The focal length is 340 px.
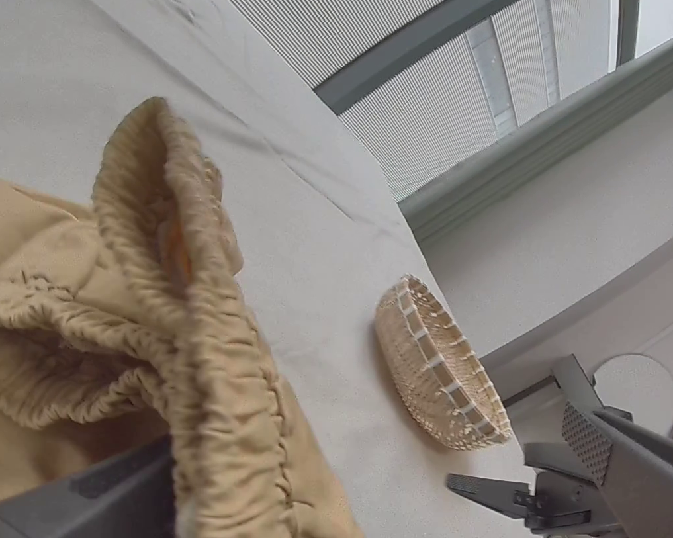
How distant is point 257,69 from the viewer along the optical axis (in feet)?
2.121

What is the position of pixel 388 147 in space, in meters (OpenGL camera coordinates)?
(0.225, 0.549, -1.480)

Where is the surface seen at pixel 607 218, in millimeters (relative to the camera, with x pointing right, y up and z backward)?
(1472, 258, -1498)

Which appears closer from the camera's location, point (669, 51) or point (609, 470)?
point (609, 470)

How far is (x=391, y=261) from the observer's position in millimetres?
740

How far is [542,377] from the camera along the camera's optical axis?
192.4cm

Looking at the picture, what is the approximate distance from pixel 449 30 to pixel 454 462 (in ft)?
4.317

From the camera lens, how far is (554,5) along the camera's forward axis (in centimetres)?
101.1

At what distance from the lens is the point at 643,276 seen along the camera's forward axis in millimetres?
1642

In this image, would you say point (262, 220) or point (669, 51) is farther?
point (669, 51)

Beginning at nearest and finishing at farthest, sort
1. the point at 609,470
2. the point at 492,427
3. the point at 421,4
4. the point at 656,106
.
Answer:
the point at 609,470
the point at 492,427
the point at 421,4
the point at 656,106

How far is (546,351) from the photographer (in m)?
1.930

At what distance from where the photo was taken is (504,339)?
5.510 feet

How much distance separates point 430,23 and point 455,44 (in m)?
0.137

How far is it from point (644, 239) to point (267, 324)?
2.027m

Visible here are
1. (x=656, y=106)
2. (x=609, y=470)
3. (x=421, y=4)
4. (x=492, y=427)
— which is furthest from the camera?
(x=656, y=106)

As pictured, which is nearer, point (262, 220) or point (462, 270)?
point (262, 220)

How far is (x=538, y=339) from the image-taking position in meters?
1.850

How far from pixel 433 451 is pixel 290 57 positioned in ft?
4.144

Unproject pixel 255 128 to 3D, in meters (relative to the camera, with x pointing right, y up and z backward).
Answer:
(-0.120, 0.199, -0.468)

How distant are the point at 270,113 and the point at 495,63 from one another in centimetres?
120.3

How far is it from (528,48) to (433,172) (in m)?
0.767

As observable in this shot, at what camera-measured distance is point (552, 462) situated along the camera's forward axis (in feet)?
0.486
